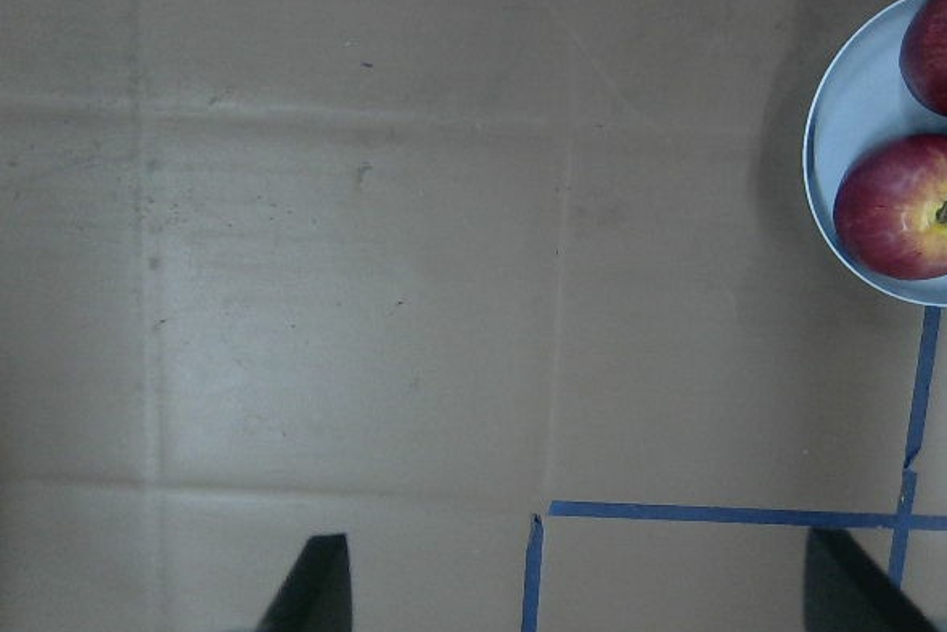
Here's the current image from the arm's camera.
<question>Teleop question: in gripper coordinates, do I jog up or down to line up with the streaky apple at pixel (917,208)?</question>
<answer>up</answer>
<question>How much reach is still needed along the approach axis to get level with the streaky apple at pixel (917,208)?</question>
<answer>around 23.0 centimetres</answer>
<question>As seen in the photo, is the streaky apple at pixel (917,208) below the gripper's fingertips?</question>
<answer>no</answer>
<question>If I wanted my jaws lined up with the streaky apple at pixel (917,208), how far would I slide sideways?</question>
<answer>right 19.3 centimetres</answer>
